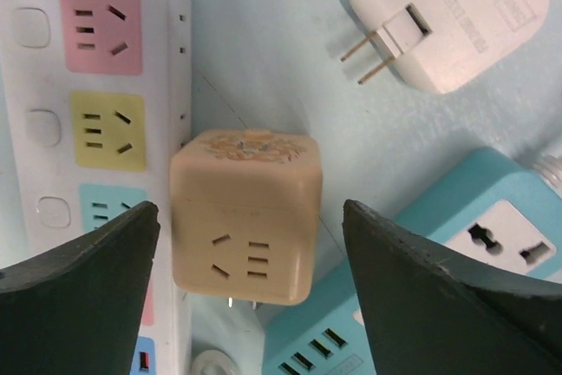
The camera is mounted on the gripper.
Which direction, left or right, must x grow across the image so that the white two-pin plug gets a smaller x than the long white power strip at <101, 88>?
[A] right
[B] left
[B] left
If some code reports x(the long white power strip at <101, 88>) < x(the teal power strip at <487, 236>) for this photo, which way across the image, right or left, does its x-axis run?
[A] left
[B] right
[B] right
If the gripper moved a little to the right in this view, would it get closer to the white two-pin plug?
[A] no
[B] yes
[B] yes
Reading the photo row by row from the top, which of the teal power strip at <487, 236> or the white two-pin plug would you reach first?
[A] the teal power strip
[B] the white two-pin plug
[B] the white two-pin plug
